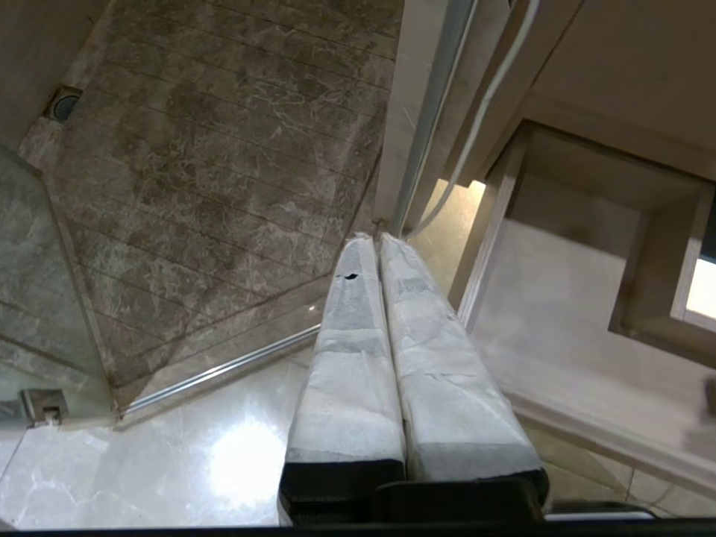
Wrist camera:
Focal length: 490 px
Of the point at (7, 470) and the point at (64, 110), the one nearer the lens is the point at (7, 470).
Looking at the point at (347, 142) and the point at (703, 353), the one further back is the point at (347, 142).
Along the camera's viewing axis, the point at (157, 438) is 91.1 centimeters out.
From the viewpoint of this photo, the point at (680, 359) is 78.4 centimeters away.
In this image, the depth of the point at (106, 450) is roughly 89.8 centimeters.
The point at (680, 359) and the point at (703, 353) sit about 3.2 centimeters from each other.
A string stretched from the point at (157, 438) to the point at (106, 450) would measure 10.0 centimeters.
